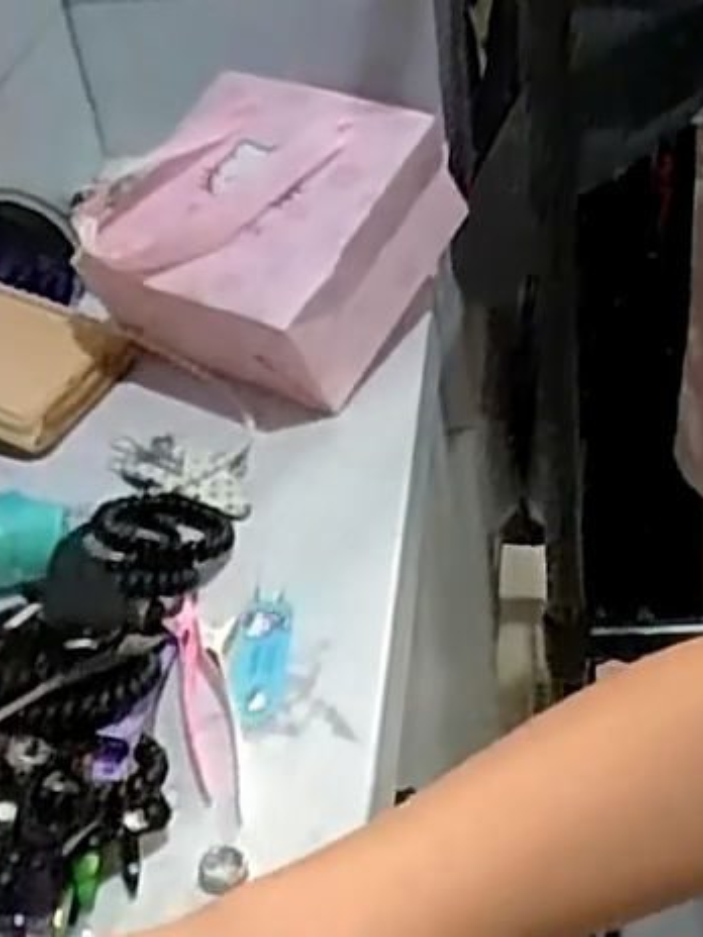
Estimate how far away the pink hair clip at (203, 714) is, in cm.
43.5
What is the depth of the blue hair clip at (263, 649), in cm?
46.0
